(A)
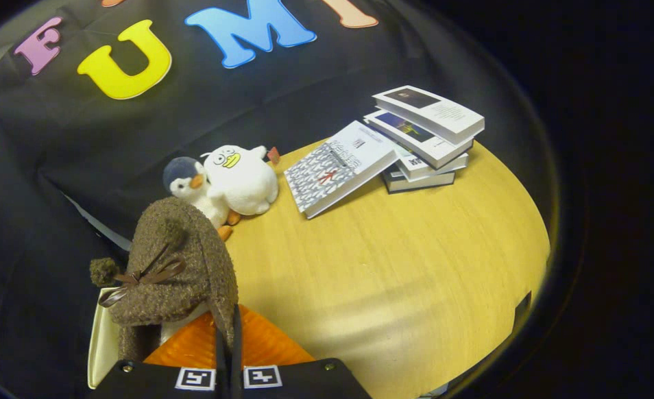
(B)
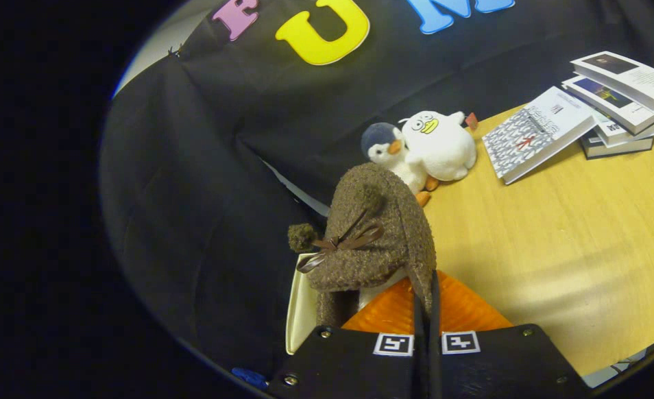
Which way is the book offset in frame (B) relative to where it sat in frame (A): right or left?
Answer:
right
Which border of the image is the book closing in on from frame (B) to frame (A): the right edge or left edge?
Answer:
left edge
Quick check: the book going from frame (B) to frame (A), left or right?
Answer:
left
